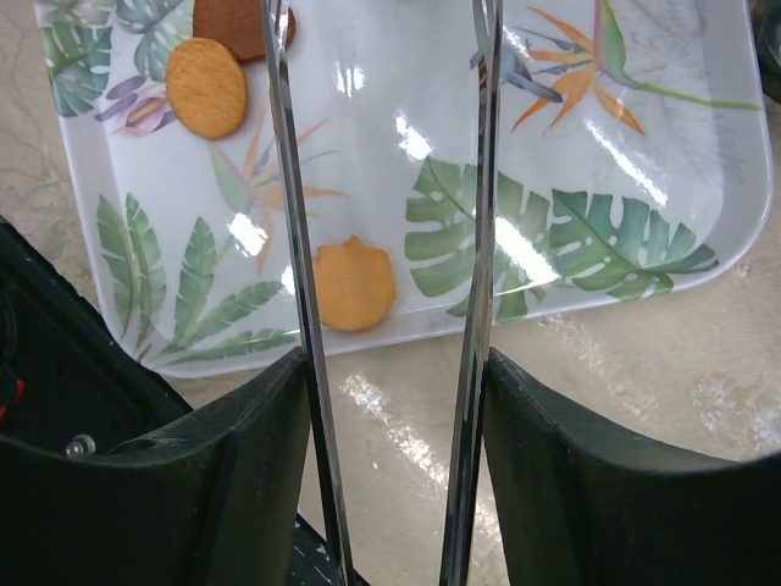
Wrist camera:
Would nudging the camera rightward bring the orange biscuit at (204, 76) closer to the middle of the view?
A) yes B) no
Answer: B) no
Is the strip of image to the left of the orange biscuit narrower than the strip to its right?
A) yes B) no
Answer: A) yes
